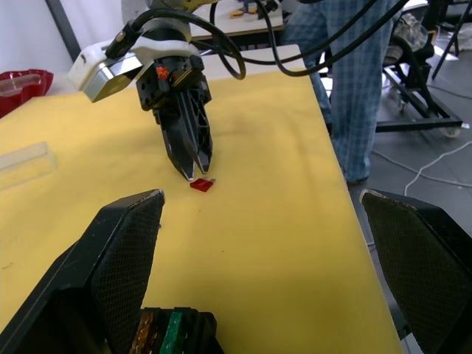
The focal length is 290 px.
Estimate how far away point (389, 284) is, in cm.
8.5
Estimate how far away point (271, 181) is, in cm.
26.2
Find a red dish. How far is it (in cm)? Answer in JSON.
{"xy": [20, 86], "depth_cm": 58.2}
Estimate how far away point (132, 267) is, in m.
0.074
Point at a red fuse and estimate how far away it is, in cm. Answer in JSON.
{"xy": [202, 184], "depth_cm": 26.8}
